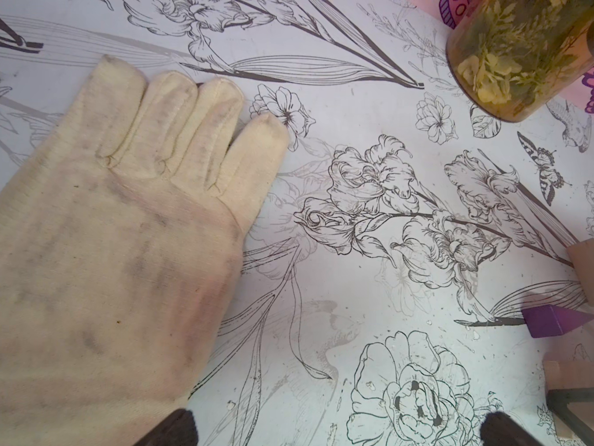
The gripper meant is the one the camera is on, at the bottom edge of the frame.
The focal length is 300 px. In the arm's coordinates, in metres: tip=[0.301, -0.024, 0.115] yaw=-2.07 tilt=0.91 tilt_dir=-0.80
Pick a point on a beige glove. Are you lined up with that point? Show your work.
Beige glove: pixel (91, 256)
Spot straight below the gripper: (280, 409)
Error right in the picture ≈ -0.116 m
Error up in the picture ≈ 0.079 m
Picture right, in the arm's axes = (cos(yaw), sin(yaw)) = (cos(-2.07), sin(-2.07)) = (-0.479, -0.878)
Picture up, in the arm's axes = (-sin(yaw), cos(yaw)) = (0.878, -0.479)
Move = error right × picture right + error up × picture up = -0.116 × (-0.479, -0.878) + 0.079 × (0.878, -0.479) = (0.125, 0.064) m
New position = tip + move = (0.301, -0.024) + (0.125, 0.064) = (0.426, 0.040) m
Distance to move = √(0.125² + 0.064²) = 0.140 m
Lined up (within 0.02 m)? 0.140 ≥ 0.02, so no
